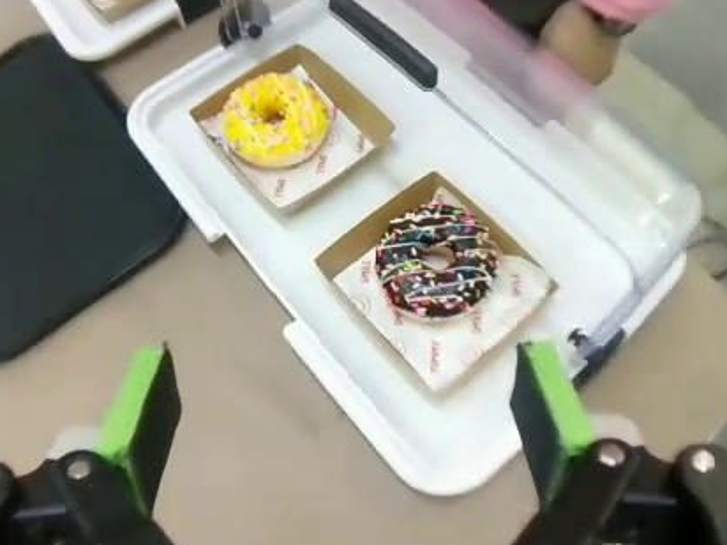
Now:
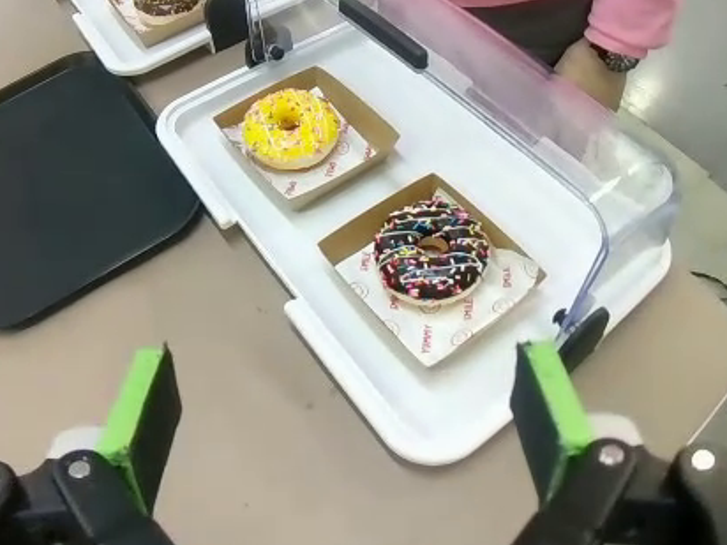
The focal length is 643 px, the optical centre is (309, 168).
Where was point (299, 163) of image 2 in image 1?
[286, 160]
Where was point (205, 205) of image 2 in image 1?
[188, 214]
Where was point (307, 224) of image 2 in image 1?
[301, 230]
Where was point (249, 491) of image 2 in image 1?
[262, 526]
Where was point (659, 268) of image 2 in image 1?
[673, 273]
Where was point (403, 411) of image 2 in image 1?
[414, 438]
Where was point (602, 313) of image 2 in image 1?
[621, 334]
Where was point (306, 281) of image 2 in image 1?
[303, 297]
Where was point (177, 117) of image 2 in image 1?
[149, 109]
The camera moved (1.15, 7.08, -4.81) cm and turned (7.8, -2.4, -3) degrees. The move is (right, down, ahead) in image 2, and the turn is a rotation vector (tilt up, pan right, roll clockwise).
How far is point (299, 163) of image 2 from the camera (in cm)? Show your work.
Match in image 1: (286, 160)
Lens distortion: small
Without the rotation = (286, 160) rotated by (-7.8, 2.4, 3) degrees = (311, 247)
Disparity in y = 247 - 163 = 84 px
Pixels from centre = 247 - 168 = 79 px
Depth = (focal length * move down - pixels from centre * move ahead) / disparity = (643 * 7.08 - 79 * (-4.81)) / 84 = (4552.44 - (-379.99)) / 84 = 4932.43 / 84 = 58.7 cm
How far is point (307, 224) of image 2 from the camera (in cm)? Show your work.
Match in image 1: (301, 230)
Lens distortion: small
Without the rotation = (301, 230) rotated by (-7.8, 2.4, 3) degrees = (322, 320)
Disparity in y = 320 - 224 = 96 px
Pixels from centre = 320 - 168 = 152 px
Depth = (focal length * move down - pixels from centre * move ahead) / disparity = (643 * 7.08 - 152 * (-4.81)) / 96 = (4552.44 - (-731.12)) / 96 = 5283.56 / 96 = 55.0 cm
